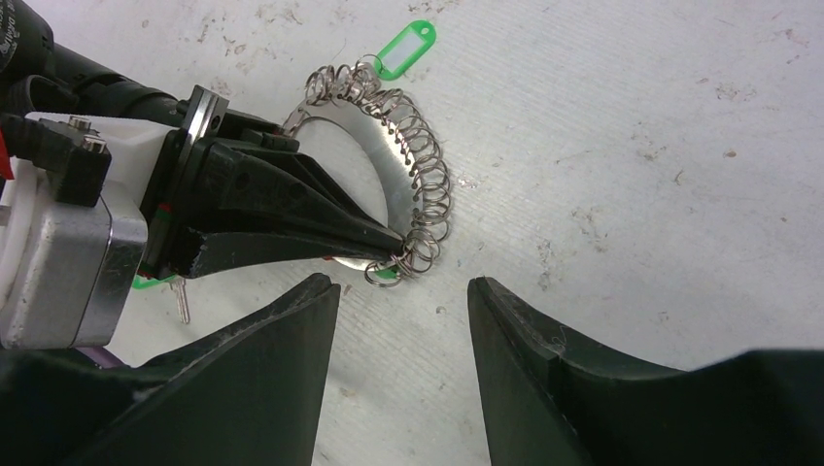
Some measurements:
**In standard pixel coordinates, does the green-tagged key at pixel (410, 44) have a larger x-coordinate than the bare silver key at pixel (184, 308)?**
yes

**Sweeping a vertical line from the image's left edge toward its right, would it reach the green-tagged key at pixel (410, 44) before the bare silver key at pixel (184, 308)?**
no

**If this photo were turned upside down, which would then appear lower in it: the green-tagged key at pixel (410, 44) or the bare silver key at pixel (184, 308)?**
the green-tagged key

**With y pointing up, when moving the mouse from the green-tagged key at pixel (410, 44) to the bare silver key at pixel (184, 308), is the vertical offset negative or positive?**
negative

